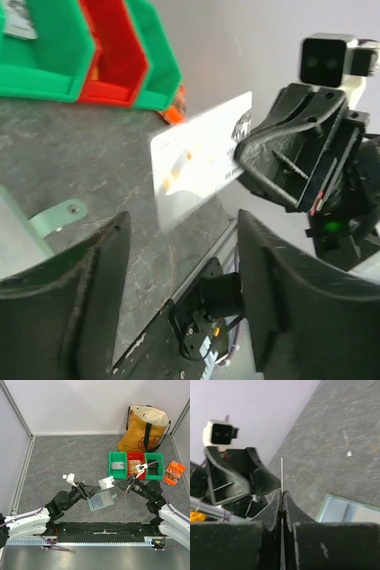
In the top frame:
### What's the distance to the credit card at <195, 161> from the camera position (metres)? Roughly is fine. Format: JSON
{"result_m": 0.18}

